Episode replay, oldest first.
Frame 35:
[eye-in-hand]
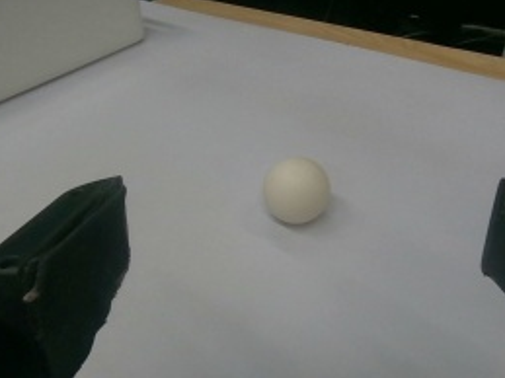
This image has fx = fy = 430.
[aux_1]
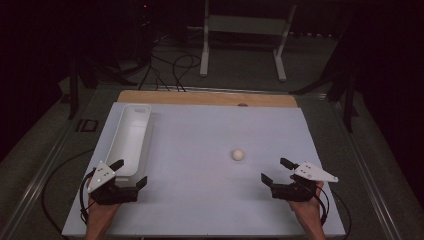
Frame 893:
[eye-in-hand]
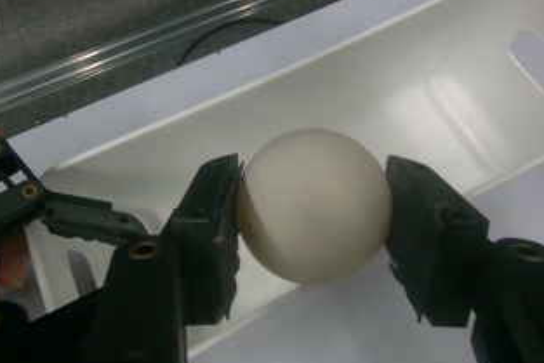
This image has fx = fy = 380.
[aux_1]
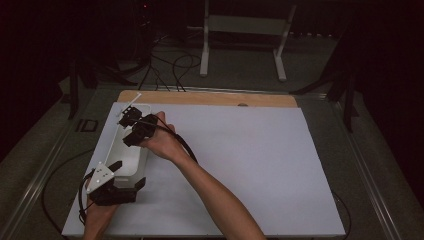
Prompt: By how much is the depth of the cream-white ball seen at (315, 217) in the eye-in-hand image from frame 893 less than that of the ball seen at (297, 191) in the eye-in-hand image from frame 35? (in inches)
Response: 6 inches

